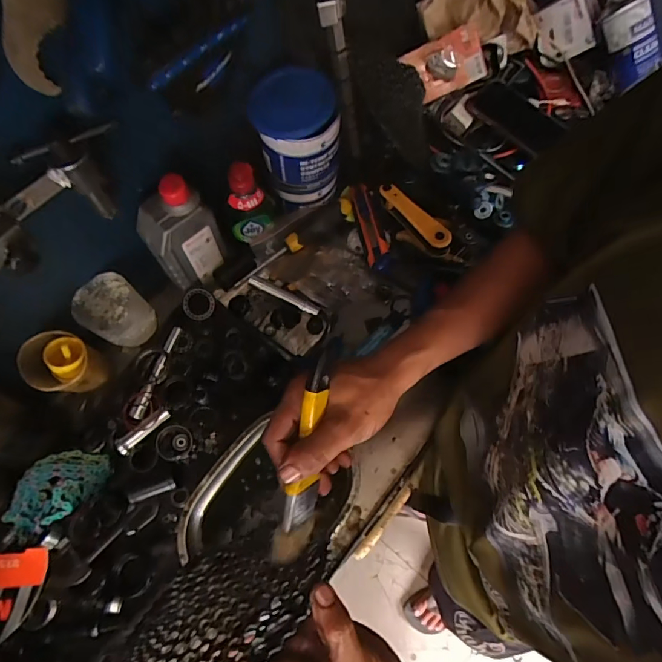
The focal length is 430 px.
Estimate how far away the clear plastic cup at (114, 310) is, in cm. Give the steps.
Edge pixels: (85, 284), (144, 344)
True size ≈ 10.6 cm
Size in pixels = √((144 - 85)² + (344 - 284)²) = 84 px
Depth = focal length × true size / size in pixels = 430 × 10.6 / 84 = 54.3 cm
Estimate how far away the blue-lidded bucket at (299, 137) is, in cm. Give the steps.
Edge pixels: (279, 69), (324, 202)
True size ≈ 17.9 cm
Size in pixels = √((324 - 279)² + (202 - 69)²) = 140 px
Depth = focal length × true size / size in pixels = 430 × 17.9 / 140 = 55.0 cm
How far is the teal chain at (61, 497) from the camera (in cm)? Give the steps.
Edge pixels: (15, 528), (107, 454)
True size ≈ 13.7 cm
Size in pixels = √((107 - 15)² + (528 - 454)²) = 118 px
Depth = focal length × true size / size in pixels = 430 × 13.7 / 118 = 49.9 cm
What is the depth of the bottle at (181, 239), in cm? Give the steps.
Edge pixels: (160, 178), (222, 264)
True size ≈ 13.2 cm
Size in pixels = √((222 - 160)² + (264 - 178)²) = 106 px
Depth = focal length × true size / size in pixels = 430 × 13.2 / 106 = 53.5 cm
